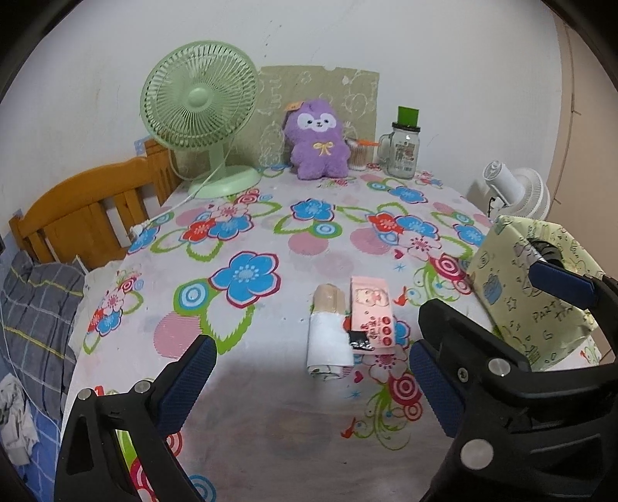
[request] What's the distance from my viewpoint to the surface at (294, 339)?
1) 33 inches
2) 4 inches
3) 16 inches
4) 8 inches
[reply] 4) 8 inches
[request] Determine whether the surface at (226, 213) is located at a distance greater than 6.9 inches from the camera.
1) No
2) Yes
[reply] 2) Yes
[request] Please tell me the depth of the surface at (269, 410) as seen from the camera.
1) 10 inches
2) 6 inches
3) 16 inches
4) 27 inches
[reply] 2) 6 inches
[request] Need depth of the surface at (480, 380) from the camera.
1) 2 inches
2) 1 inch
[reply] 1) 2 inches
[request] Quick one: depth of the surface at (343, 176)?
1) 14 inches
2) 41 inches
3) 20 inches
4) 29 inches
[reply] 3) 20 inches
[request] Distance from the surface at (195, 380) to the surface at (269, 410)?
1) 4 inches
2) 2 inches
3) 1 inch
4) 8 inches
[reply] 1) 4 inches
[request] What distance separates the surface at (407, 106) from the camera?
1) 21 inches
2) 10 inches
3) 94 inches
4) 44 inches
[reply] 1) 21 inches
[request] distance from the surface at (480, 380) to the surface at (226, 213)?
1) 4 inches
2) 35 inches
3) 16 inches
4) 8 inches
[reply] 3) 16 inches
